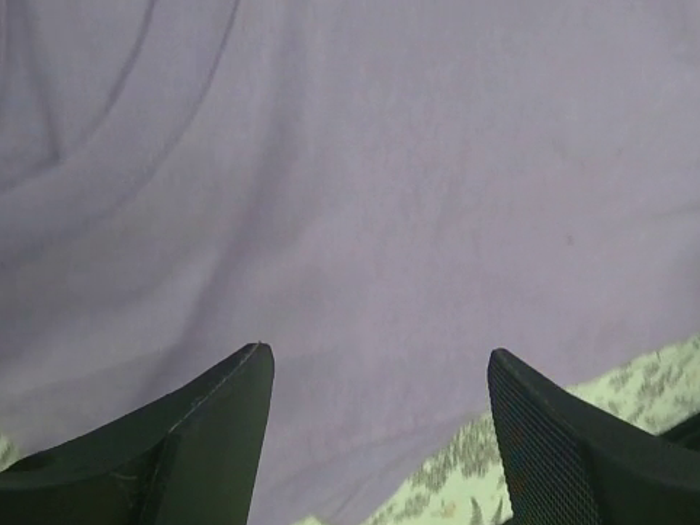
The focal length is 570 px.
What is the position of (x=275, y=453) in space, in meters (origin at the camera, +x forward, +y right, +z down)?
(0.234, -0.031, 0.079)

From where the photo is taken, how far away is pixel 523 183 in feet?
0.794

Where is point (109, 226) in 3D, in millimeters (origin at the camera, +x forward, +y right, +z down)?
(170, -70, -10)

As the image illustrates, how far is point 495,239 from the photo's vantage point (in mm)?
247

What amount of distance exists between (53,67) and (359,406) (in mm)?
169

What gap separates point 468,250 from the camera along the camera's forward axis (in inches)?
9.51

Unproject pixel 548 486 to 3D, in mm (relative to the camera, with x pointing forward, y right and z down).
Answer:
(90, 33, 37)

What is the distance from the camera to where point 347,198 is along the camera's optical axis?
20.3 cm

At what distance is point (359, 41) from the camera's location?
183 millimetres

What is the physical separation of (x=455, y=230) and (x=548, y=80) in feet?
0.228

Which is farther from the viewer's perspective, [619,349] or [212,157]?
[619,349]

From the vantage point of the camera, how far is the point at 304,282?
20.9cm

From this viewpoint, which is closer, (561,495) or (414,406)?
(561,495)

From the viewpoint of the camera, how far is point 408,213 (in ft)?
0.719

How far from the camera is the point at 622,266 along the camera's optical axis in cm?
30.1

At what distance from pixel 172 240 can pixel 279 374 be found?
0.068 m

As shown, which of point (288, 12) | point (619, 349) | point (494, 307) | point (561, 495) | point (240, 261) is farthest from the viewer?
point (619, 349)

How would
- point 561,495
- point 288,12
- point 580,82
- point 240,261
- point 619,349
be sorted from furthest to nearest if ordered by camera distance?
point 619,349 > point 580,82 > point 240,261 > point 288,12 > point 561,495

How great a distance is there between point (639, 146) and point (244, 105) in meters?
0.195

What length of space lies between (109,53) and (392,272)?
0.123 metres

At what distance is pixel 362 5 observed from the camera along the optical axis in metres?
0.179

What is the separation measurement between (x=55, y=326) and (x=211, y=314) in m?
0.047

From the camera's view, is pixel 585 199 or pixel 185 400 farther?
pixel 585 199
